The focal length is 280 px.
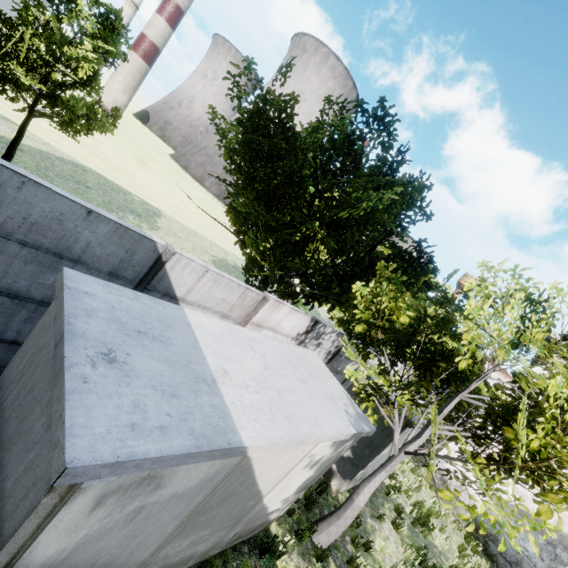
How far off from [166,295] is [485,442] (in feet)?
28.0

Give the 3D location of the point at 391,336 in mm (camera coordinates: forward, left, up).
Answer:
(5480, -2081, -1019)

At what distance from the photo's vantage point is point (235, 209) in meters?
8.96

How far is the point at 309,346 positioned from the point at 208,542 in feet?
21.5

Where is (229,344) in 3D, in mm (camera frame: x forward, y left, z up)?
(4348, 836, -931)

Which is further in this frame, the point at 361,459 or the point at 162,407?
the point at 361,459

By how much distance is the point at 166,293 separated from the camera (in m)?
5.79

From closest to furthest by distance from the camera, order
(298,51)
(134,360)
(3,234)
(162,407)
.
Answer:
(162,407) → (134,360) → (3,234) → (298,51)

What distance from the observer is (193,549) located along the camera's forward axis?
4.31m

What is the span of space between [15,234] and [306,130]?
8844 millimetres

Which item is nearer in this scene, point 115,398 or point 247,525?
point 115,398

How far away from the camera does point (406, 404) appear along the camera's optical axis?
25.6 ft

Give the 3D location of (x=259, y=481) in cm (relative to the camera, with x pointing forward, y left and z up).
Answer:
(405, 35, -282)

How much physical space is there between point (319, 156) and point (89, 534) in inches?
464

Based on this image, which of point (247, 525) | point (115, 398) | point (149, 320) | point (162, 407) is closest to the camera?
point (115, 398)

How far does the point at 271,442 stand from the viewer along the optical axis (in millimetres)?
3168

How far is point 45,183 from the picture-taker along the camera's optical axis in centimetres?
385

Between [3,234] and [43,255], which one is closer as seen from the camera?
[3,234]

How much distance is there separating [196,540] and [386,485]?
10.8 m

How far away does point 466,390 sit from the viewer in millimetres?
6750

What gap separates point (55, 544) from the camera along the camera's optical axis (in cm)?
225

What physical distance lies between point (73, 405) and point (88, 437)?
0.86ft

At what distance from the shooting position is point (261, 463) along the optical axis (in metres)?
3.66
